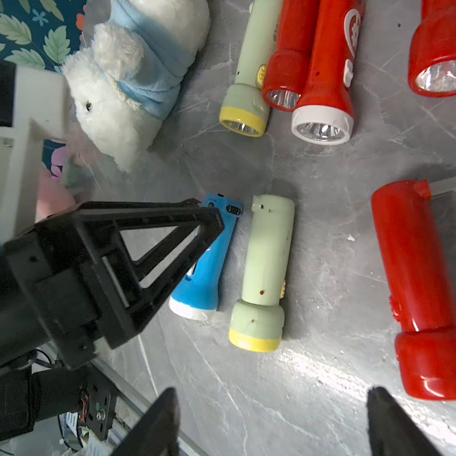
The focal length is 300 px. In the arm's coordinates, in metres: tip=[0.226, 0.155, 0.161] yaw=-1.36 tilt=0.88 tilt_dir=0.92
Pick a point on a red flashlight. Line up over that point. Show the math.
Red flashlight: at (423, 286)
Going straight down, the gripper lands at: (389, 346)
Gap right in the picture ≈ 0.022 m
Gap up in the picture ≈ 0.034 m
Picture right, in the arm's axes = (cos(yaw), sin(yaw)) = (cos(-1.36), sin(-1.36)) = (0.209, -0.978)
Picture up, in the arm's axes = (-sin(yaw), cos(yaw)) = (0.978, 0.209)
Move = gap right × picture right + gap up × picture up = 0.022 × (0.209, -0.978) + 0.034 × (0.978, 0.209) = (0.038, -0.014) m
Goal = tip + move = (0.226, 0.155) + (0.038, -0.014) = (0.264, 0.141) m
Distance to move = √(0.038² + (-0.014)²) = 0.040 m
Lined up to begin with (within 0.02 m)? 0.040 ≥ 0.02, so no
